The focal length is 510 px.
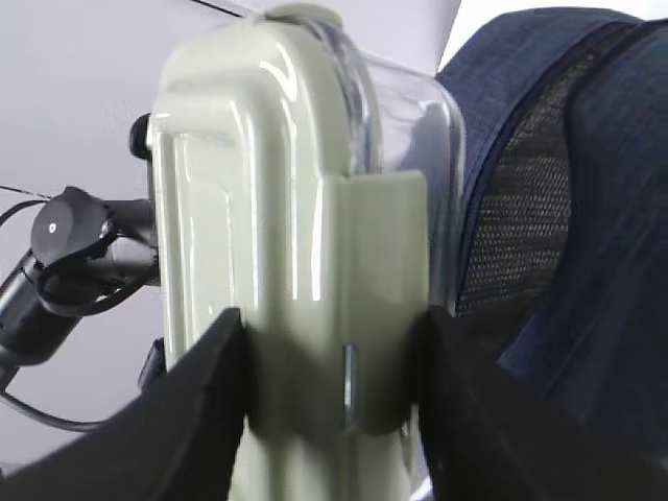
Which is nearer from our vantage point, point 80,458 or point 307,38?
point 80,458

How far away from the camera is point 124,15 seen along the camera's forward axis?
2.597 feet

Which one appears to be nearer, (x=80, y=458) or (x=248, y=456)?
(x=80, y=458)

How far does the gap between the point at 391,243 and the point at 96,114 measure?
0.843 m

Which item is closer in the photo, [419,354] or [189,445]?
[189,445]

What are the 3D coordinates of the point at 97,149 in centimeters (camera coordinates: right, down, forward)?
(-38.5, -13.2, 83.1)

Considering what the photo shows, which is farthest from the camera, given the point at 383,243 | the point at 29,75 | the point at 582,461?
the point at 29,75

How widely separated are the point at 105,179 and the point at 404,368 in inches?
33.42

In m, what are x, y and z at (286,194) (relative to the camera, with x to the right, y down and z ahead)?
(-0.009, -0.007, 0.094)

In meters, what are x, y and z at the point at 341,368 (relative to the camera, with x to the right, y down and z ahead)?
(0.001, 0.025, 0.093)

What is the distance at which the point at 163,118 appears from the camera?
13.4cm

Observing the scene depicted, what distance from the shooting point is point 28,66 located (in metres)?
0.785

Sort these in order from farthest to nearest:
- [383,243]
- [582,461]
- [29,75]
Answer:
[29,75], [383,243], [582,461]

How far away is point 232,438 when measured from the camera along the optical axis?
0.316ft

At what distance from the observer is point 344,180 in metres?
0.087

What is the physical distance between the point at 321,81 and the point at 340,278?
34mm

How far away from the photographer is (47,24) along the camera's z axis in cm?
77.6

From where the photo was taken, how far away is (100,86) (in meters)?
0.808

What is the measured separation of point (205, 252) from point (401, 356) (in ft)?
0.188

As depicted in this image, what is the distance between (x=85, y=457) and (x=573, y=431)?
0.212 ft

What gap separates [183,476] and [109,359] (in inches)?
38.67

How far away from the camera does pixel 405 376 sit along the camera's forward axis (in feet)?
0.330

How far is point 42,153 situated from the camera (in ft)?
2.693
